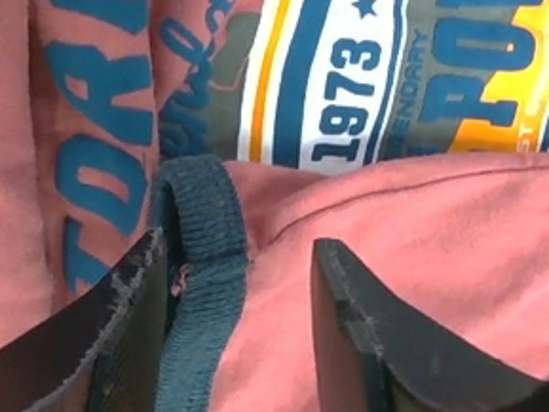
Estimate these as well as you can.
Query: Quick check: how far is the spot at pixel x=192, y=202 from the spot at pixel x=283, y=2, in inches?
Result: approx. 2.2 inches
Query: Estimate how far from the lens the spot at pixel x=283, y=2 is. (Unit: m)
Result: approx. 0.177 metres
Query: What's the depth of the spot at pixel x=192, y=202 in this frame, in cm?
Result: approx. 15.5 centimetres
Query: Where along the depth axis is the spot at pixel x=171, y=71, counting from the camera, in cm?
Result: approx. 17.0 centimetres
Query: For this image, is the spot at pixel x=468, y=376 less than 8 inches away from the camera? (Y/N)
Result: Y
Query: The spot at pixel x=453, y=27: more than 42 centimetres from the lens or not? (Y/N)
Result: N
